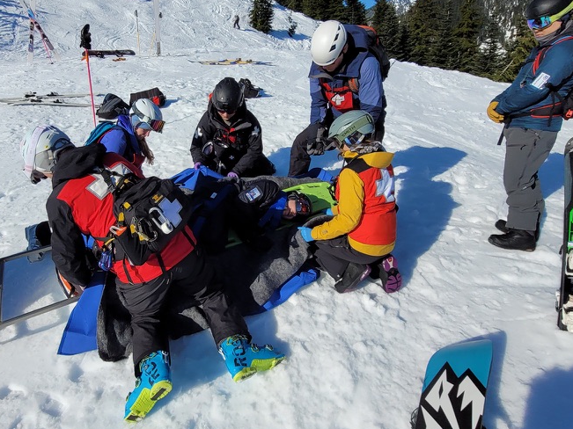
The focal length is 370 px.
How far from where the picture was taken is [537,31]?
12.0ft

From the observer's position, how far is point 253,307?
10.3 feet

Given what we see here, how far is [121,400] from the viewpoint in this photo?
241 centimetres

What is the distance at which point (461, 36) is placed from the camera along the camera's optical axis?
37971 millimetres

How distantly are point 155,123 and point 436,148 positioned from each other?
5.40 meters

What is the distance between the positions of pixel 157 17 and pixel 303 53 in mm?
7200

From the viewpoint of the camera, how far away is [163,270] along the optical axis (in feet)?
8.29

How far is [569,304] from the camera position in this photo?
313 centimetres

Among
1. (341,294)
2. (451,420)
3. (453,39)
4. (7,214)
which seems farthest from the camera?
(453,39)

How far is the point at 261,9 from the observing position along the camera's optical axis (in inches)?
1256

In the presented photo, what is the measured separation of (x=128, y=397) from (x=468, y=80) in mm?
16350

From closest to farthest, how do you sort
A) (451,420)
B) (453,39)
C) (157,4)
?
1. (451,420)
2. (157,4)
3. (453,39)

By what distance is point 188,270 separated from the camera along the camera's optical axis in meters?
2.65

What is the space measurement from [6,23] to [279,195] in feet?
76.7

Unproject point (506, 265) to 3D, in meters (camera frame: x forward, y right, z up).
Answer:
(3.96, 2.05, -0.47)

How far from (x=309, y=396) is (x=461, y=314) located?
1511 mm

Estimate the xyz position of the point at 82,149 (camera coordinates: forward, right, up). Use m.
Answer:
(2.45, -1.47, 0.47)

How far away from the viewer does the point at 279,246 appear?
3608 millimetres

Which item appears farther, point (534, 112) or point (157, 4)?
point (157, 4)

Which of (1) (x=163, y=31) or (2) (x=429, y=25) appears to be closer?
(1) (x=163, y=31)

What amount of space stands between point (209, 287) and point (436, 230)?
2.88 meters

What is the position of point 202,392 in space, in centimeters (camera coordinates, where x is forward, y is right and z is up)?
(251, -59, -121)
